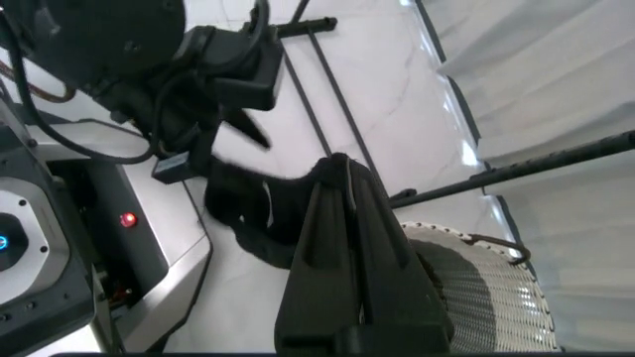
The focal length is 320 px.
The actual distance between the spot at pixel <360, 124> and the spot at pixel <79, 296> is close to 0.993 m.
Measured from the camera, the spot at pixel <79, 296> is 0.382 m away.
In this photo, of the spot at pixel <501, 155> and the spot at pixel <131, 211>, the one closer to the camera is the spot at pixel <131, 211>.
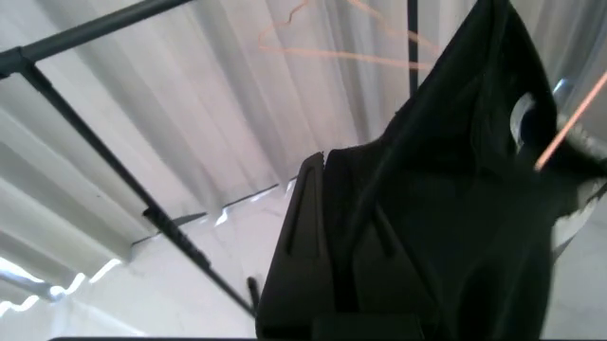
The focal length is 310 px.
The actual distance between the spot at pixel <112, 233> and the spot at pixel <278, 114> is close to 1.017 m.
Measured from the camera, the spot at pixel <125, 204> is 1.501 m away.
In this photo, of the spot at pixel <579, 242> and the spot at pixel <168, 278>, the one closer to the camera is the spot at pixel <579, 242>.
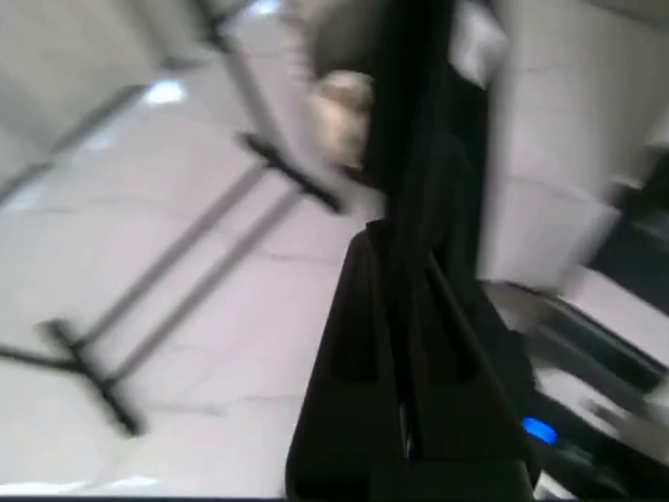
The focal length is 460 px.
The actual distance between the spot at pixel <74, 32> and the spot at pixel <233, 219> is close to 0.700 m.
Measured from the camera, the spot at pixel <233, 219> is 1.232 m away.
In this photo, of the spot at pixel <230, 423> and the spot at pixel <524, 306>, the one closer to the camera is the spot at pixel <524, 306>.
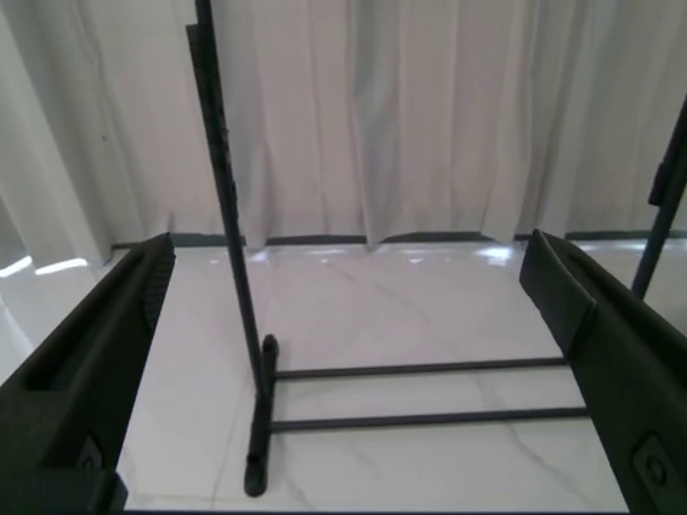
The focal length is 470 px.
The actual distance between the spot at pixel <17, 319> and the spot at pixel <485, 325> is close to 1.267 m.
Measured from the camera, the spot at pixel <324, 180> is 1.466 m away.
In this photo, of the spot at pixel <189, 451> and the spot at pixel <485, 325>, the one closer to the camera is the spot at pixel <189, 451>.
